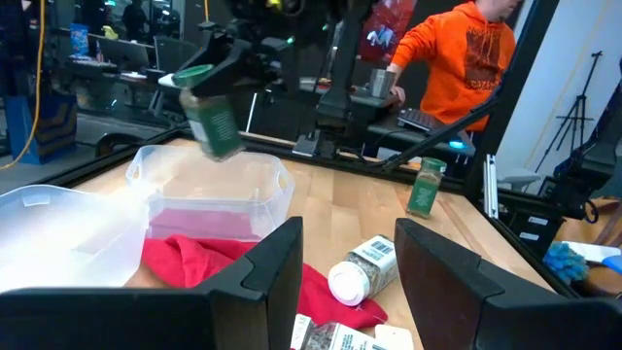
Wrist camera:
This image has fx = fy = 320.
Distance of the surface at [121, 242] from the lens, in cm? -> The surface at [121, 242] sits about 29.2 centimetres away.
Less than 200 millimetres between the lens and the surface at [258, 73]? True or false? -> False
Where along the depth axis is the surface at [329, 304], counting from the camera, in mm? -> Its depth is about 326 millimetres.
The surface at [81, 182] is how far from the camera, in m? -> Maybe 0.475 metres.
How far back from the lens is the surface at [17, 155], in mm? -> About 2419 millimetres from the camera.
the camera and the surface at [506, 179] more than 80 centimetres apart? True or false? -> True
